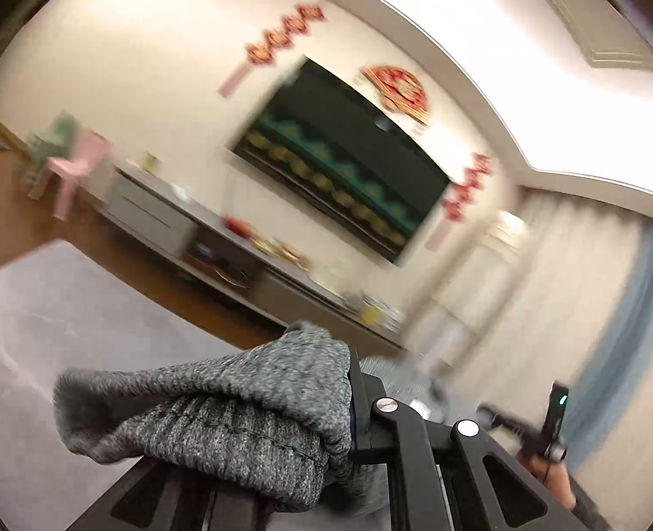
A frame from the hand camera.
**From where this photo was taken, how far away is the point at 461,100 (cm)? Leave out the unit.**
168.0

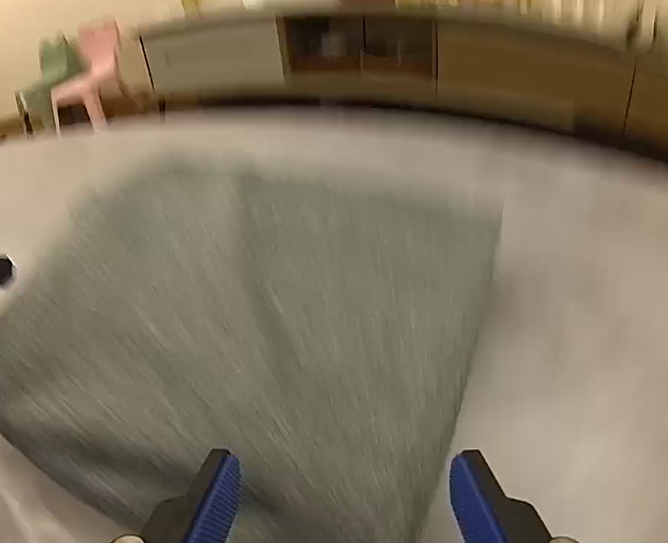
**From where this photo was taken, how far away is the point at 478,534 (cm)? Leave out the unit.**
8.1

